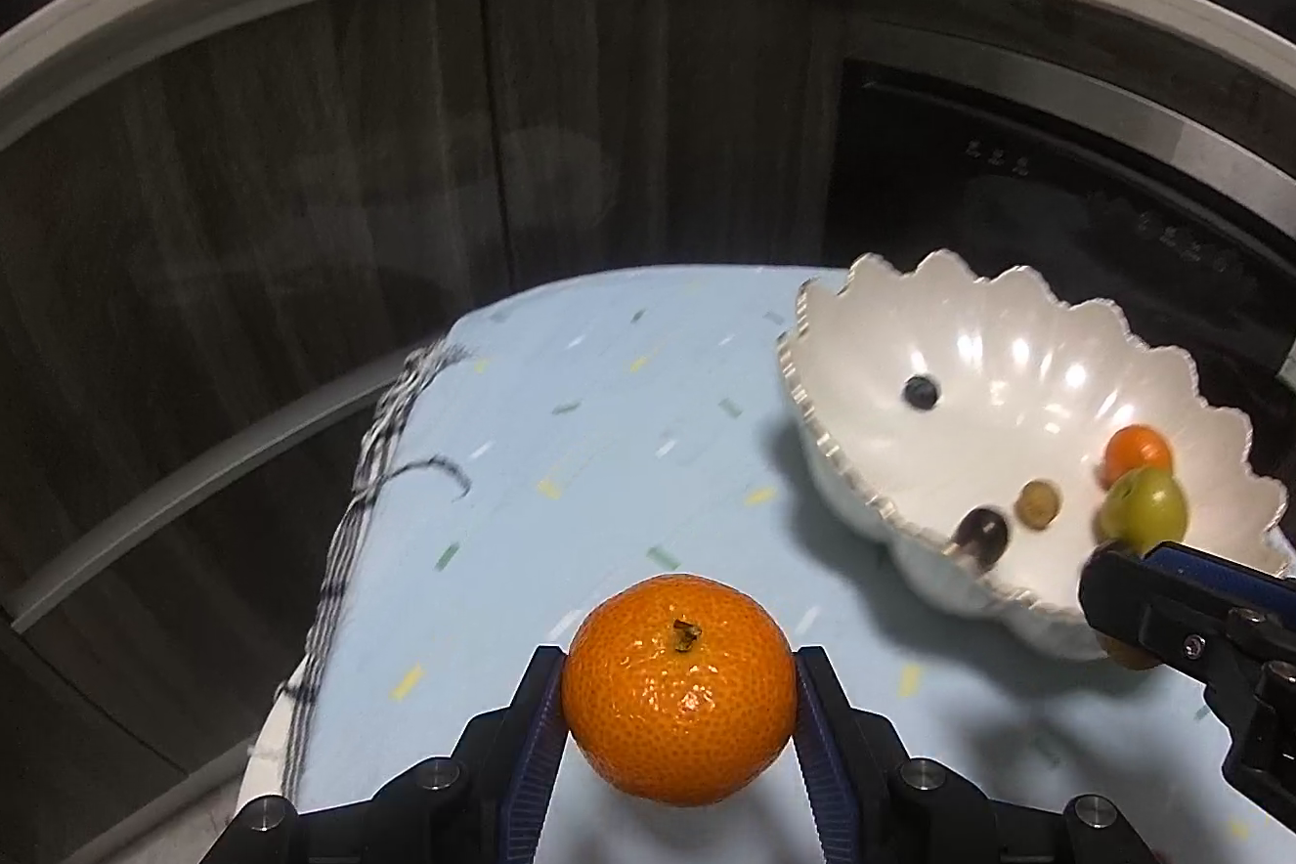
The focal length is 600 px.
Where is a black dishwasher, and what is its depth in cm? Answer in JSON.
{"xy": [937, 163], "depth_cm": 51.6}
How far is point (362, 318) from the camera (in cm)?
42.0
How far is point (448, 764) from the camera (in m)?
0.08
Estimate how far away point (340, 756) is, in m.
0.18
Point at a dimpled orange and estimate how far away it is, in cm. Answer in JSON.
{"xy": [676, 683], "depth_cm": 9.7}
